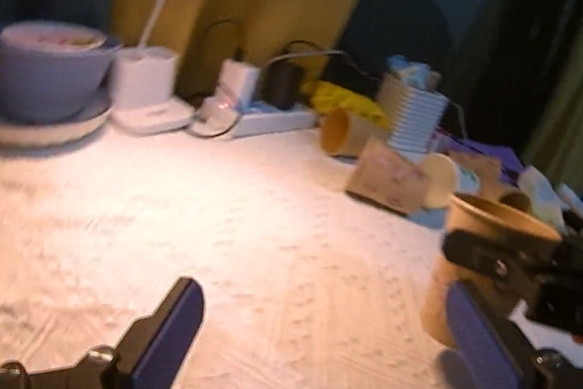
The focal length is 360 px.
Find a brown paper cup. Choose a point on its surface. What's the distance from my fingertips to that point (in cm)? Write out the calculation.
Where the fingertips would meet: pixel (322, 284), depth ≈ 13.1 cm
Brown paper cup: pixel (345, 132), depth ≈ 49.5 cm
Ahead = object depth − fingertip depth = 49.5 − 13.1 = 36.4 cm
Right of the fingertips ≈ 3.2 cm
Down from the fingertips ≈ -11.6 cm
Straight-line distance = √(ahead² + right² + down²) = √(36.4² + 3.2² + (-11.6)²) = 38.3 cm
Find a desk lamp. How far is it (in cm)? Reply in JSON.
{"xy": [143, 71], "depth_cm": 35.8}
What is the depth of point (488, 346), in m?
0.084
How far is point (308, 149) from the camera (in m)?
0.492
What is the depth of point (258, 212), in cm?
31.2
